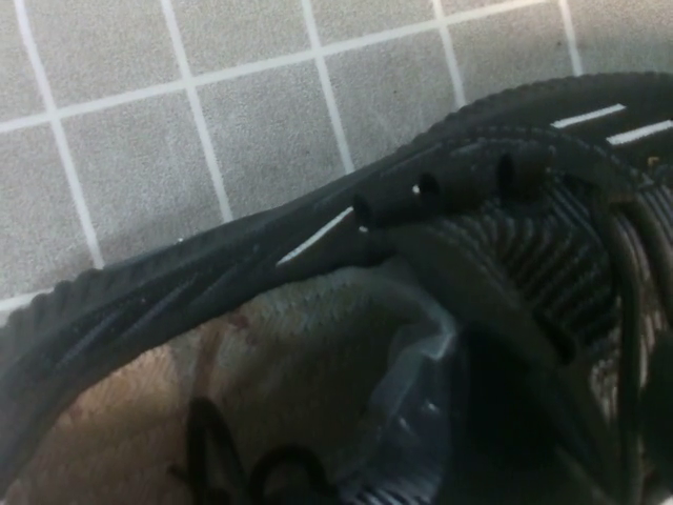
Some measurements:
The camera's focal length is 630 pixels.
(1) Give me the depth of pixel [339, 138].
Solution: 0.192 metres.
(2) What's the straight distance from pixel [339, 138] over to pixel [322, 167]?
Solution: 0.010 metres.
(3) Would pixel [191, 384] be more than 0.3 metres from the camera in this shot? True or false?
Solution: False.
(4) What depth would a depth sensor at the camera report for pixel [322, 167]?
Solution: 0.192 metres.
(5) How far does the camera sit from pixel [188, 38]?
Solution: 0.186 metres.
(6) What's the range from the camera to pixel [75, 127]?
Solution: 0.182 metres.
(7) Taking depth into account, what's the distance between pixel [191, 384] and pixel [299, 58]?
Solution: 0.100 metres.
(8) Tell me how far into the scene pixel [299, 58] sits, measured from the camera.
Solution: 0.190 metres.
